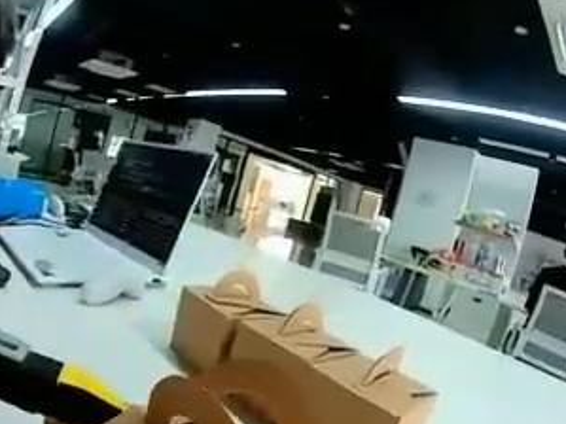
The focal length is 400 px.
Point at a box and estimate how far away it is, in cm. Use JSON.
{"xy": [211, 311], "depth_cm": 43.0}
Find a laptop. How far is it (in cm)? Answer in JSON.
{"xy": [131, 231], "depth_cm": 80.2}
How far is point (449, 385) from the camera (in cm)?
59.3
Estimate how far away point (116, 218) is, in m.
0.851
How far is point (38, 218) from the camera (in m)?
0.977
